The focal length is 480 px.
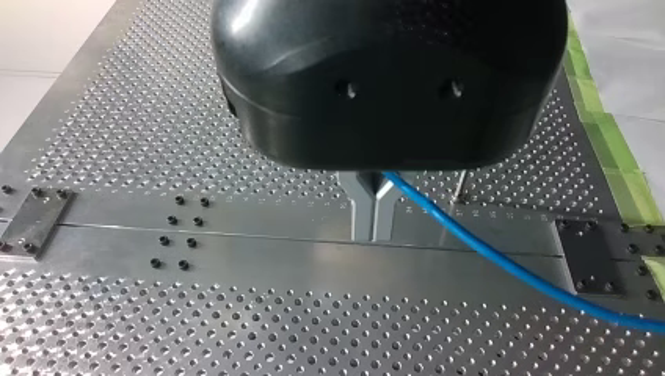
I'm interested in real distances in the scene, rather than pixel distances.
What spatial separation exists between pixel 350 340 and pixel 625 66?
0.679 meters

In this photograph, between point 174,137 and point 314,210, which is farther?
point 174,137

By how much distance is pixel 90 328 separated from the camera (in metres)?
0.470

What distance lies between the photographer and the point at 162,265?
51.7cm

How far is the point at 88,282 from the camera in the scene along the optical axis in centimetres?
50.0

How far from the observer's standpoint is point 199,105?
0.697 meters

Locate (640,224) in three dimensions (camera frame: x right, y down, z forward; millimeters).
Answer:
(358, 26, 565)

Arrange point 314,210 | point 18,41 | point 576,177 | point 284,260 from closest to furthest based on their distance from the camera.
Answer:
1. point 284,260
2. point 314,210
3. point 576,177
4. point 18,41

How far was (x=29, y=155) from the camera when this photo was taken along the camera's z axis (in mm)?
622

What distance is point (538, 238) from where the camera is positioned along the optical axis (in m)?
0.551

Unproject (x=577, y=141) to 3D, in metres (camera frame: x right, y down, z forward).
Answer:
(0.331, -0.085, 0.660)

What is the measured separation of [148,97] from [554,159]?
58.1 centimetres

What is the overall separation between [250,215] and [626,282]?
42.3cm

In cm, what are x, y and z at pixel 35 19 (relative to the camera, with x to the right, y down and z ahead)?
(-109.2, -66.3, 171.8)

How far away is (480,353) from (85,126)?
583 millimetres

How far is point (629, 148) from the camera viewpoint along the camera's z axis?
0.655m

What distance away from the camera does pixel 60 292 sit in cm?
49.3

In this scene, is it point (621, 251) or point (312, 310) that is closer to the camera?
point (312, 310)

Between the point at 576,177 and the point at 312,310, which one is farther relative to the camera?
the point at 576,177

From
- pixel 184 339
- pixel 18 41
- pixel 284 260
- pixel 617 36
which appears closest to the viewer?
pixel 184 339

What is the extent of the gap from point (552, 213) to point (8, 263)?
2.029 ft

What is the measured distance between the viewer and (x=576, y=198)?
1.946 feet
